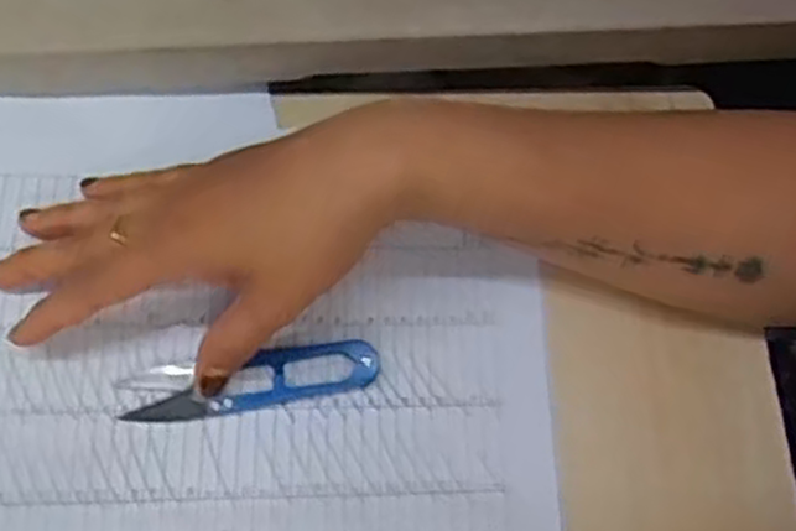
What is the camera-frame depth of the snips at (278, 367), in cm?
37.9
